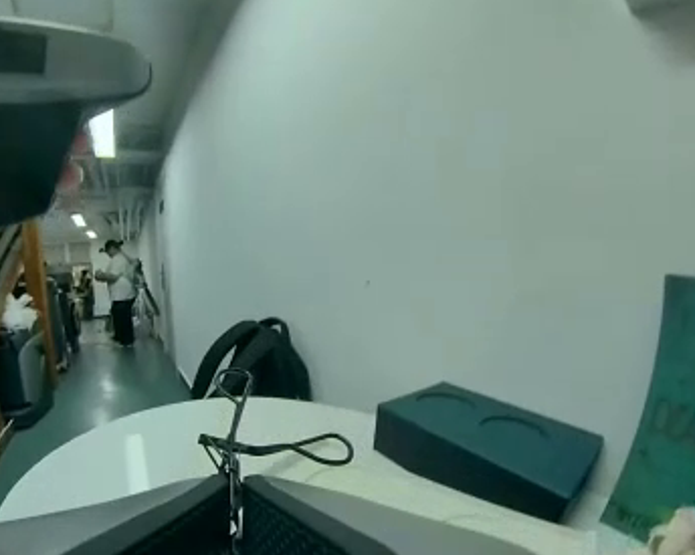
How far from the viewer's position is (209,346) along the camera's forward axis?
1.553 metres

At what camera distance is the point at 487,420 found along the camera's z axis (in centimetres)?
34.7

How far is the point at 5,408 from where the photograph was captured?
0.939 meters

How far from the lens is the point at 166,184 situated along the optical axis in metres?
2.495

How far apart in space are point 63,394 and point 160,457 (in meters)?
2.332

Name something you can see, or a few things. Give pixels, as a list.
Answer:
- eyelash curler (235,451)

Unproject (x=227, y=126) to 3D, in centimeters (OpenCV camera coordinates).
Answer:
(-46.3, -65.7, 118.2)

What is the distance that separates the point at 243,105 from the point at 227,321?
0.887 metres

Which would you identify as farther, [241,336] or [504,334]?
[241,336]

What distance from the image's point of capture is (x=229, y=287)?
4.048 ft

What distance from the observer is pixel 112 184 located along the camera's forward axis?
314.0 cm

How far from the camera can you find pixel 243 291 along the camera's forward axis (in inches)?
43.62

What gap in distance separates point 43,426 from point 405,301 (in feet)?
7.009

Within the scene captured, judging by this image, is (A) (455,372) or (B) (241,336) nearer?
(A) (455,372)

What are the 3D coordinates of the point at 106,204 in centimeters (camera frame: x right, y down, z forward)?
(-304.4, -110.0, 318.2)

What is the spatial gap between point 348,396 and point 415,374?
19.7 cm

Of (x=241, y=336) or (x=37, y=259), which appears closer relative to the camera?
(x=241, y=336)

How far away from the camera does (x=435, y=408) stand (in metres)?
0.379
